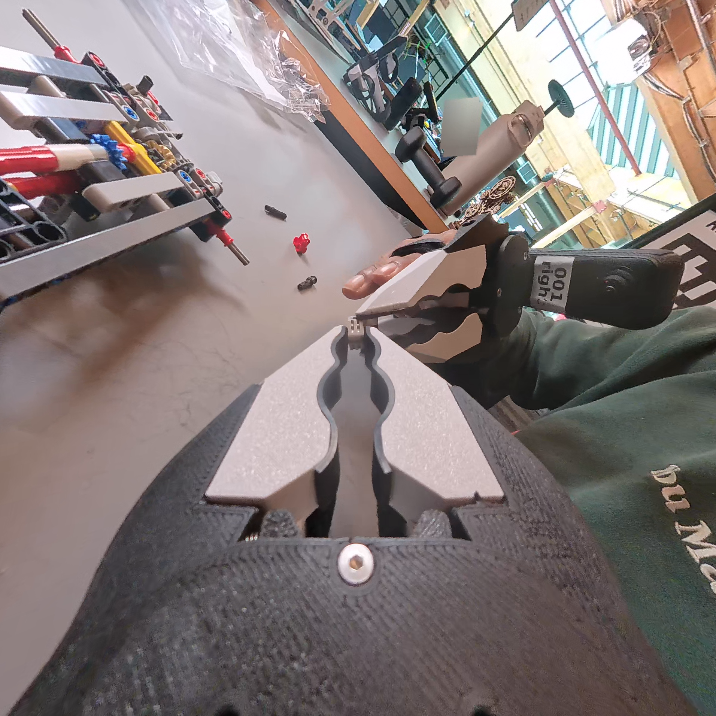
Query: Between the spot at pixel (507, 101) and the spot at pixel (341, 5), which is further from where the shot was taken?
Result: The spot at pixel (507, 101).
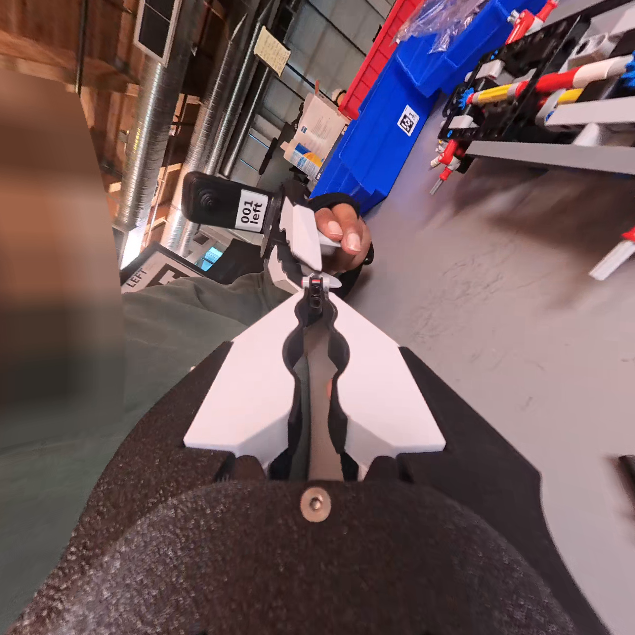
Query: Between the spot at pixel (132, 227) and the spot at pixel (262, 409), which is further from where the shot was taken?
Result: The spot at pixel (132, 227).
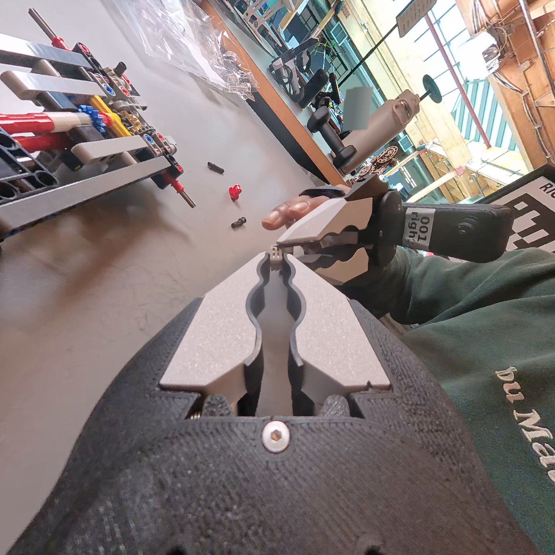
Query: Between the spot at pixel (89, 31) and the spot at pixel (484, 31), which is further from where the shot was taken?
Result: The spot at pixel (484, 31).
